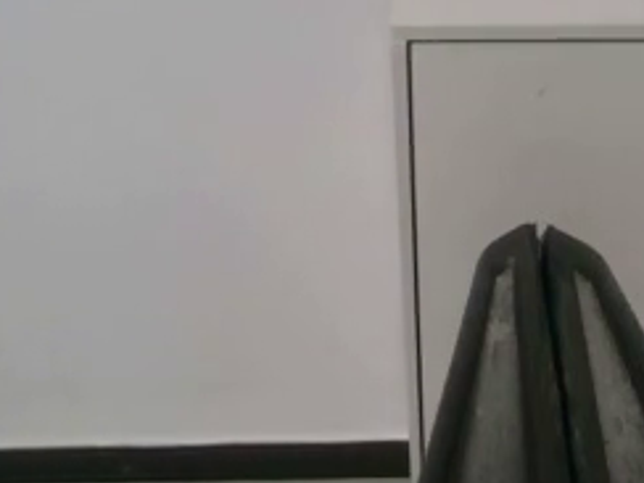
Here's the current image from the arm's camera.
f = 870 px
[request] Quick one: pixel 370,420 nearer the lens than pixel 563,207?
A. Yes
B. No
[reply] B
[request] In terms of distance from the camera, does pixel 30,352 exceed pixel 106,30?
A. Yes
B. No
[reply] A
[request] Find the depth of pixel 312,14.
A. 0.211 meters
B. 0.498 meters
C. 0.765 meters
D. 0.324 meters
[reply] C
[request] Estimate the real-world distance between pixel 563,207 and pixel 106,30.
A. 0.153 meters
B. 0.770 meters
C. 0.449 meters
D. 0.262 meters
[reply] C
[request] does pixel 54,54 exceed 1 meter in distance from the camera
A. Yes
B. No
[reply] B
[request] How far is pixel 67,376 from where the picture was taken?
A. 1.556 meters
B. 1.054 meters
[reply] B
